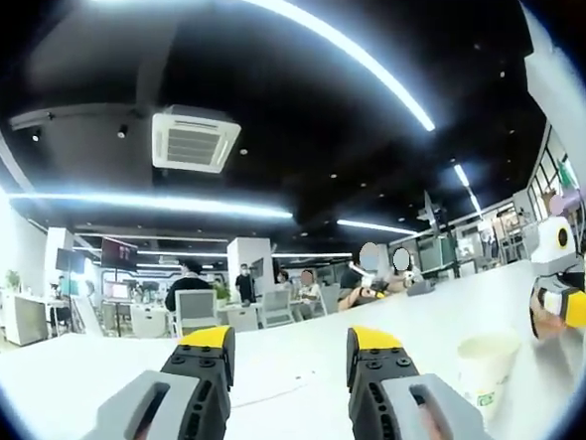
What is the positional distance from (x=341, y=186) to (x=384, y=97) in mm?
1975

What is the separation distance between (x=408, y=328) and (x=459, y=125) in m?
3.28

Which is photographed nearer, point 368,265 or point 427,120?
point 368,265

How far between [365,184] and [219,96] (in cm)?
289.6

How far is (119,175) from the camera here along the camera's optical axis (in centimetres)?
262.2

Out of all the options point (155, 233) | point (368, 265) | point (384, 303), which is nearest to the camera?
point (384, 303)

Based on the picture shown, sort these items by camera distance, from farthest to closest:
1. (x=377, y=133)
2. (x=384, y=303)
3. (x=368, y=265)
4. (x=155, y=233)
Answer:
1. (x=155, y=233)
2. (x=377, y=133)
3. (x=368, y=265)
4. (x=384, y=303)

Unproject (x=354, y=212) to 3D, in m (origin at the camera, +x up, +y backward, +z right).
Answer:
(0.196, -4.820, 1.435)

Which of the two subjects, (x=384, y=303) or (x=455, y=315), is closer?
(x=455, y=315)

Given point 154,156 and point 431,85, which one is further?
point 154,156

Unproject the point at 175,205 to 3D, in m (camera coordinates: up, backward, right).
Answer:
(0.317, -3.644, -2.289)

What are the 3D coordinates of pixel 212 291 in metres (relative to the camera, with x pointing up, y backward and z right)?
(-0.765, -2.072, -0.883)

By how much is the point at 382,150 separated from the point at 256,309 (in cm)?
302.5

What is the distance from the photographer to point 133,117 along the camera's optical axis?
1.79 meters

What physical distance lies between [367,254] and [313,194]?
250.7cm

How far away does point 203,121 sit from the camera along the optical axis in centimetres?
187.6

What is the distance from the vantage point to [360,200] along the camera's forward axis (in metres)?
4.31

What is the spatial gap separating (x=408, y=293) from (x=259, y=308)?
7.349 ft

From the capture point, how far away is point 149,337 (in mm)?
1860

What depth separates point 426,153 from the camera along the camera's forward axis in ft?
9.48

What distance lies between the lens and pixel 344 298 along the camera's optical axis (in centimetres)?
164.1

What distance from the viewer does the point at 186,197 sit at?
3.62 m

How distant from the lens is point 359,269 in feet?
5.14
